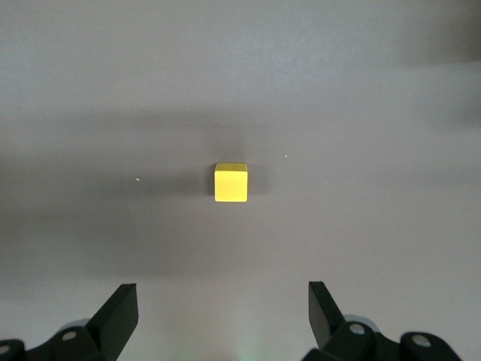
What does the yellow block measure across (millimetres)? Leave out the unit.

49

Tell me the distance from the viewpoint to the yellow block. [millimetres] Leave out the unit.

436

